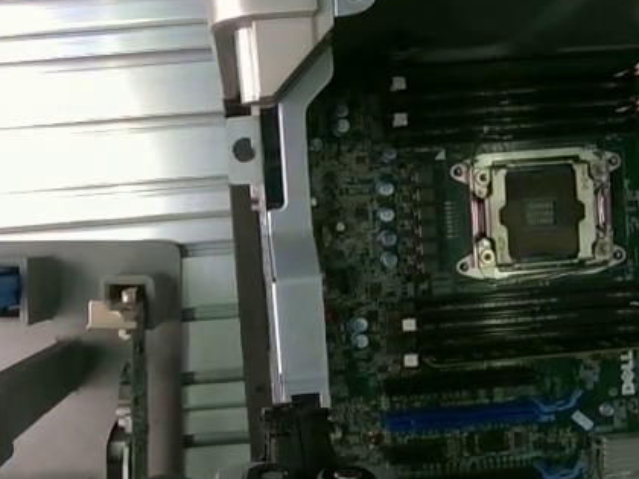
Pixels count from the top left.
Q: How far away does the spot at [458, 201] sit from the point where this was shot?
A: Roughly 36.1 cm.
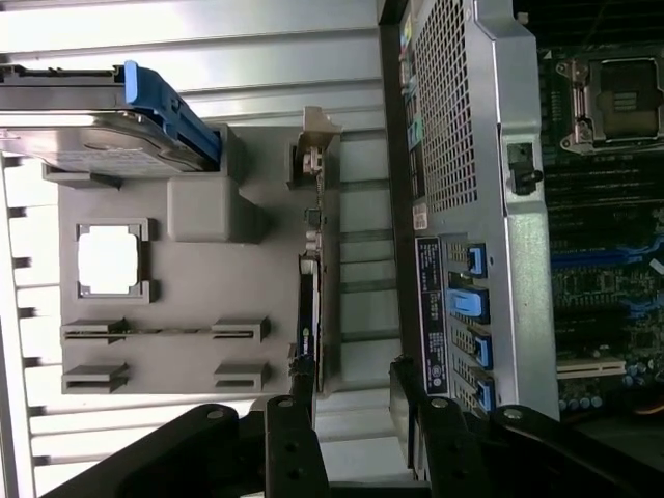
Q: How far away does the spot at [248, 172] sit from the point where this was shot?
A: Roughly 31.7 cm.
